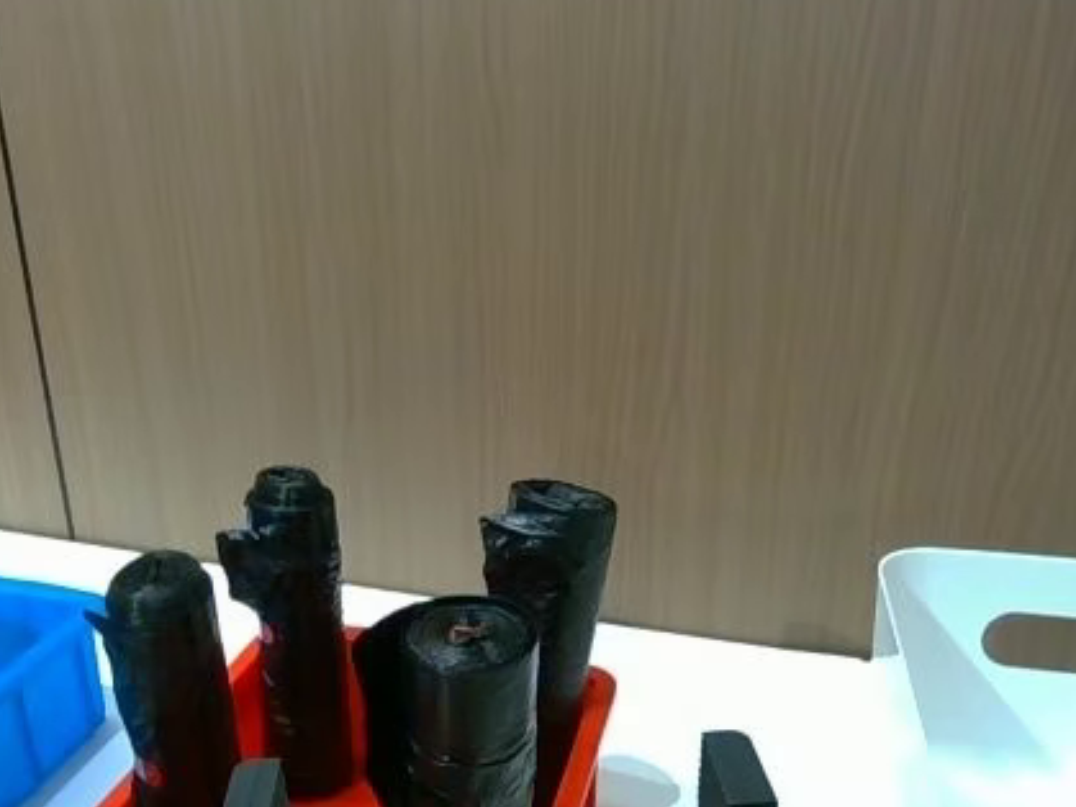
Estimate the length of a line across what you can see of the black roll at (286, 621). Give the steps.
Real span ≈ 16.0 cm
Edges: (269, 468), (306, 798)
Span in the image = √((306 - 269)² + (798 - 468)²) = 332 px
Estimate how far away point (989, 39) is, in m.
0.467
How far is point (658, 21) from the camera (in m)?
0.511
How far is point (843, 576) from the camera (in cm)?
58.4
